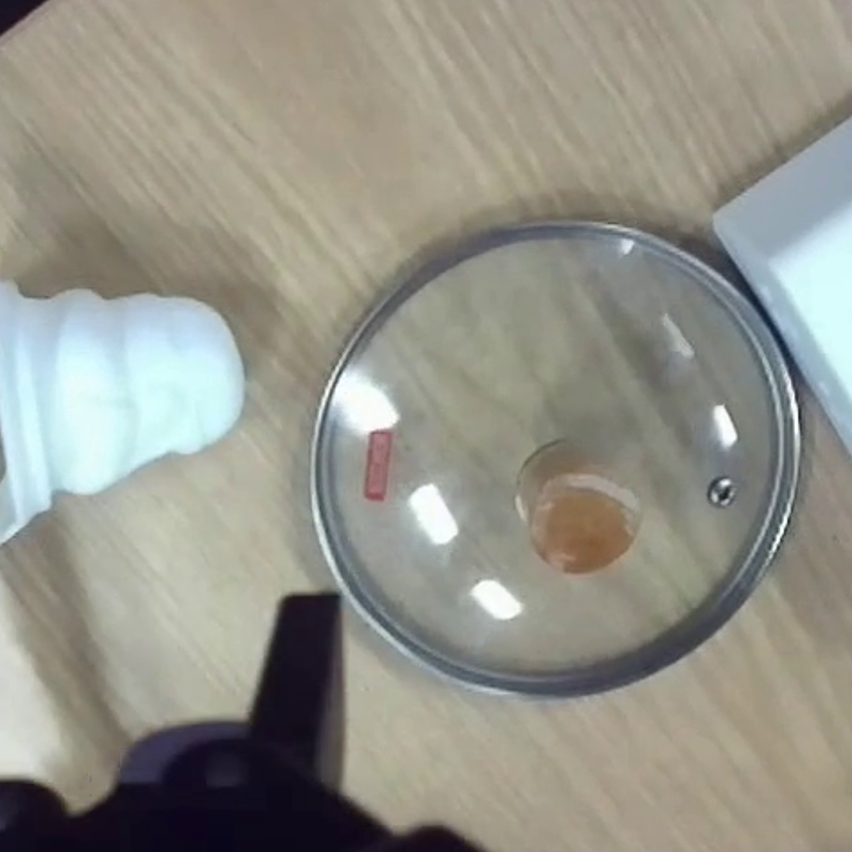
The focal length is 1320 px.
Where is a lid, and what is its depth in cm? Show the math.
Location: (556, 433)
Edges: (312, 459), (797, 459)
Size in pixels = 797 - 312 = 485 px
Actual size ≈ 17.4 cm
Distance = focal length · actual size / size in pixels = 1320 · 17.4 / 485 = 47.4 cm
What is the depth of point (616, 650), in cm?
49.6
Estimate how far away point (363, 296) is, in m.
0.45
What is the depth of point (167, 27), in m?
0.42
